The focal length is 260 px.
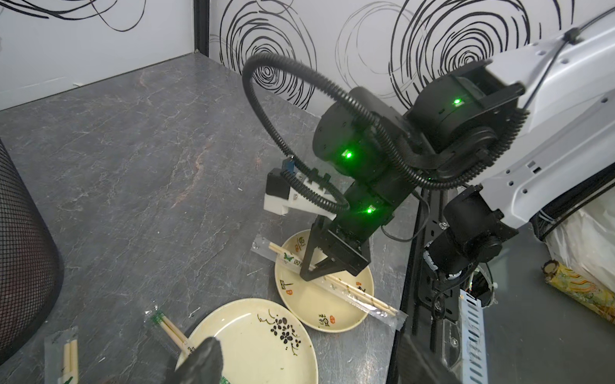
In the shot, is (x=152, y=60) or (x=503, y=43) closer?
(x=503, y=43)

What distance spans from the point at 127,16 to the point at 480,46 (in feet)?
2.435

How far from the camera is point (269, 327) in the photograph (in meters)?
0.318

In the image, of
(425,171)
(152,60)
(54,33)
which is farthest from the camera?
(152,60)

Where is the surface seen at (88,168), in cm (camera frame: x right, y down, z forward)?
(-33.5, -3.3, 40.1)

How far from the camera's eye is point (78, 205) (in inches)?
14.13

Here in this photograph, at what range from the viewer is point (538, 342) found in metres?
0.417

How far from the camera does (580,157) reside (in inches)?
11.59

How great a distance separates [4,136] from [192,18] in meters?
0.508

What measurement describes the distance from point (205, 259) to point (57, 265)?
0.155 metres

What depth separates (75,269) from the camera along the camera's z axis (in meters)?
0.306

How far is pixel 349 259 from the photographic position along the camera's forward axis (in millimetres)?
288

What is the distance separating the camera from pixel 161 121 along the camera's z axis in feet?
1.694

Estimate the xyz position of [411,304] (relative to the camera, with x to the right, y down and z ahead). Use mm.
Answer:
(163, 166, 400)

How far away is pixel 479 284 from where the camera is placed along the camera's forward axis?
464mm

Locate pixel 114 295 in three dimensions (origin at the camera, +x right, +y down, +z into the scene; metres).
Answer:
(-0.225, 0.114, 0.300)

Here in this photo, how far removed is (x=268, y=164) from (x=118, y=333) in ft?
1.101

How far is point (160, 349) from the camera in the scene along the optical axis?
279mm

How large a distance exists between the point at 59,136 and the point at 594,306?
1008 mm

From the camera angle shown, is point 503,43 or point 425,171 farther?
point 503,43

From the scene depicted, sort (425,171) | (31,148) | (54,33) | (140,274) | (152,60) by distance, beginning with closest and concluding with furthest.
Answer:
(425,171), (140,274), (31,148), (54,33), (152,60)

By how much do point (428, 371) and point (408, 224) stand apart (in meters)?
0.481

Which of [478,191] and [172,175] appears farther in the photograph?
[172,175]
